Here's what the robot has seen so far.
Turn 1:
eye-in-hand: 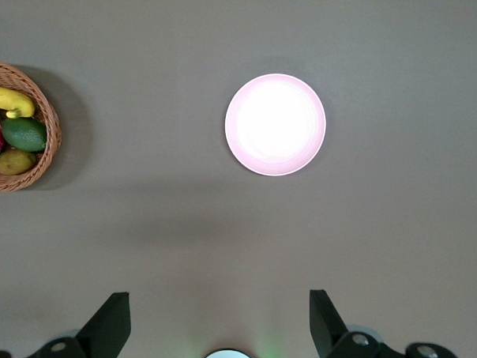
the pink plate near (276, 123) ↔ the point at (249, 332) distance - 19 inches
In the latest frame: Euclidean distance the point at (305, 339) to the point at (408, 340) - 10 inches
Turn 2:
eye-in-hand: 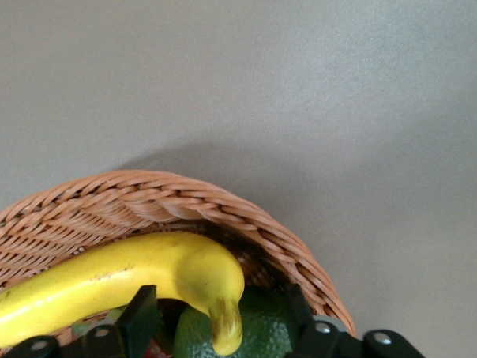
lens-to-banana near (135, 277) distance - 7 inches
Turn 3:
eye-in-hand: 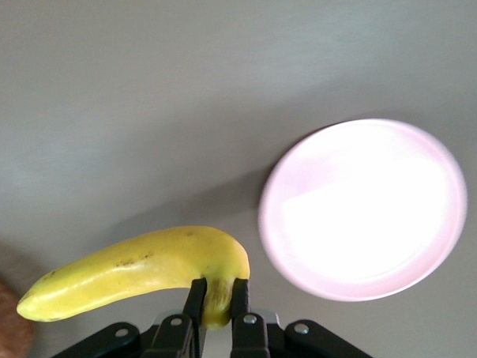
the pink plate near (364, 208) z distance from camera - 13 inches
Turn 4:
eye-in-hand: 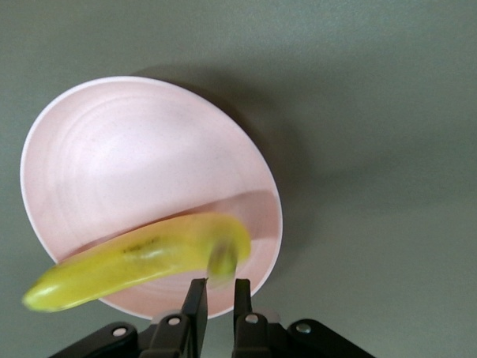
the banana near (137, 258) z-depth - 7 inches
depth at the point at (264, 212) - 9 inches
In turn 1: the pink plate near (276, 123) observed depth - 24 inches
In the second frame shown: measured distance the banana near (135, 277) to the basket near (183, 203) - 2 inches
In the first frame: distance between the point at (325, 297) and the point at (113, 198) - 24 inches
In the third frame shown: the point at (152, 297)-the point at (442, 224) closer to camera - the point at (442, 224)
